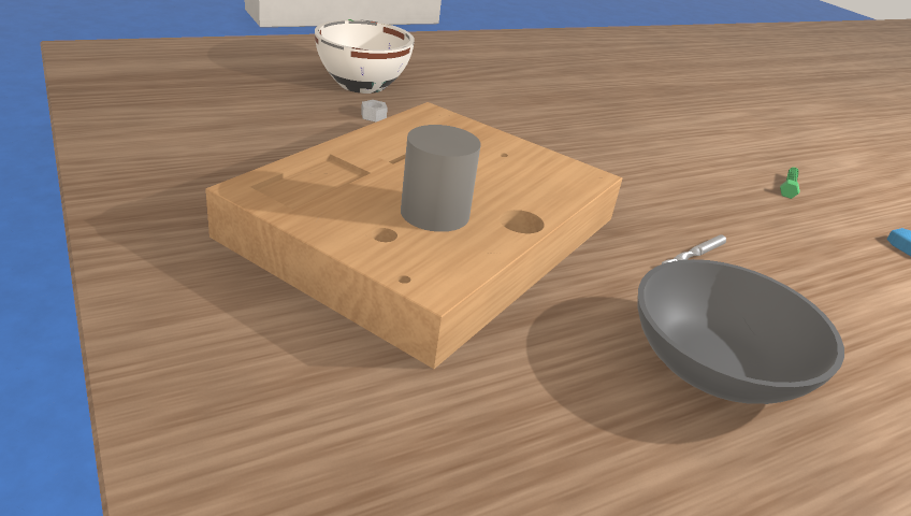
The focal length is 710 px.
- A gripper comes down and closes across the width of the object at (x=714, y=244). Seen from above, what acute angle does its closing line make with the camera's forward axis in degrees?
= 40
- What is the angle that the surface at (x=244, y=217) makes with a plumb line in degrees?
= 1
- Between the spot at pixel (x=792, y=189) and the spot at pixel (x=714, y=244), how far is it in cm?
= 13
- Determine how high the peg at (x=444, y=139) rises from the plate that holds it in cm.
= 4
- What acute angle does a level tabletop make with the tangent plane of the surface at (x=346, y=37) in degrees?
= 74
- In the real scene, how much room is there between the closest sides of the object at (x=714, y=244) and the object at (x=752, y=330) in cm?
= 4
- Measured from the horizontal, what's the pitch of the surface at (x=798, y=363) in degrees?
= 47
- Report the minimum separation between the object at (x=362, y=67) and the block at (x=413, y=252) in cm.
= 8
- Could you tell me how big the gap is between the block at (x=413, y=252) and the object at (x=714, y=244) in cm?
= 5
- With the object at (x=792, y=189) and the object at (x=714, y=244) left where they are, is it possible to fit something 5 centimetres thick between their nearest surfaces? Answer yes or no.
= yes
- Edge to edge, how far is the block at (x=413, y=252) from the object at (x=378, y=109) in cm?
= 5
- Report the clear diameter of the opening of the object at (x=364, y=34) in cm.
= 8
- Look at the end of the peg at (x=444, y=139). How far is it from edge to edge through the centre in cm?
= 4
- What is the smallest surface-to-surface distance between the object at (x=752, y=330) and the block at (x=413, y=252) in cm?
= 6
